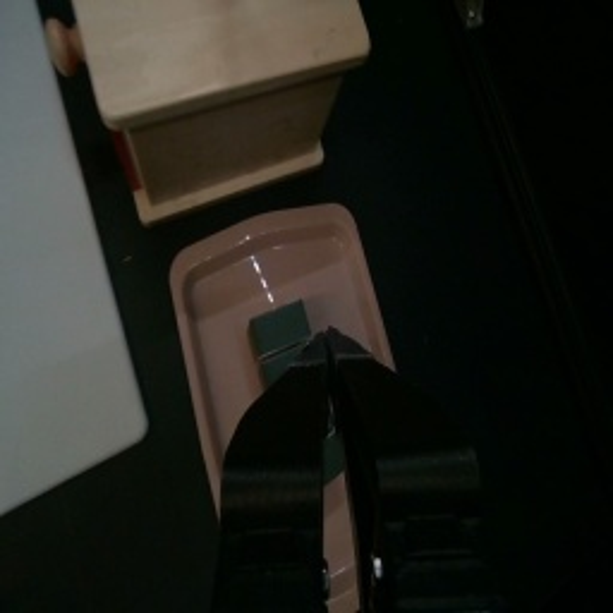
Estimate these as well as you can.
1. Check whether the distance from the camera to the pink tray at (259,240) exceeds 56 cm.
Nope
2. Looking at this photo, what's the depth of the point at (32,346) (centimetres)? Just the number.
24.9
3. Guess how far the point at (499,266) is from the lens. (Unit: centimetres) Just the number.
35.5
